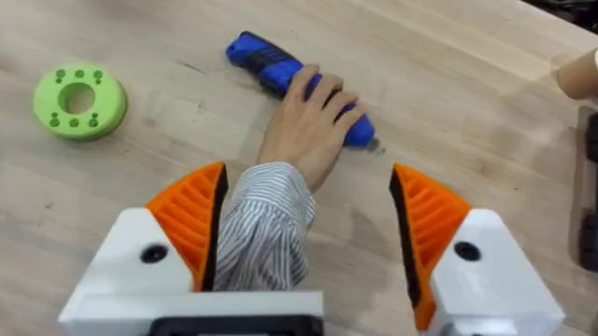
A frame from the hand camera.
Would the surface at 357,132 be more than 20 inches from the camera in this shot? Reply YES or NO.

NO

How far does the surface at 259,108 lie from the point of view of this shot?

approx. 15.3 inches

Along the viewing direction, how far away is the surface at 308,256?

approx. 18.0 inches

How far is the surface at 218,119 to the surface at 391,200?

approx. 9.9 inches

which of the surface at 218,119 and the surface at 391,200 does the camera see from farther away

the surface at 391,200

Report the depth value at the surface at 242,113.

approx. 15.1 inches

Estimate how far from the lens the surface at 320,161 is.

approx. 12.6 inches

